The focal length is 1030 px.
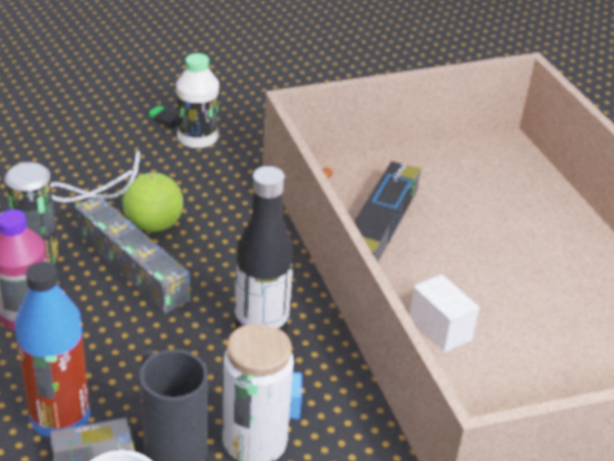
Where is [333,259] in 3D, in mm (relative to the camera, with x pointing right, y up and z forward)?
(30, -34, 1230)

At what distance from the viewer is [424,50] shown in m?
1.74

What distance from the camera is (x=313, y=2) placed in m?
1.86

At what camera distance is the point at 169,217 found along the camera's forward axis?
4.260 ft

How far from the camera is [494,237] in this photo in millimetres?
1361

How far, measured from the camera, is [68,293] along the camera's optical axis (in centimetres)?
122.9

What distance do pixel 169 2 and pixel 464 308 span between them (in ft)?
3.05

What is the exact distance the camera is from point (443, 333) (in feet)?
3.88

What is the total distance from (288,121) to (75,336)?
0.47 m

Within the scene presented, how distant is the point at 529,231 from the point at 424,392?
16.42 inches

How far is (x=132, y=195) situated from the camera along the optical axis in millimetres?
1290

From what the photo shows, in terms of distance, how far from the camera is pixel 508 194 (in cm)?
143.6

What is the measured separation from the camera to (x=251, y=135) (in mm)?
1519

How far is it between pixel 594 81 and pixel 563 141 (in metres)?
0.27

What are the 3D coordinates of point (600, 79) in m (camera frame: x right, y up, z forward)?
(0.456, 0.237, 1.693)

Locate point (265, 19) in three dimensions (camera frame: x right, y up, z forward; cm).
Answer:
(-7.3, 36.9, 180.3)
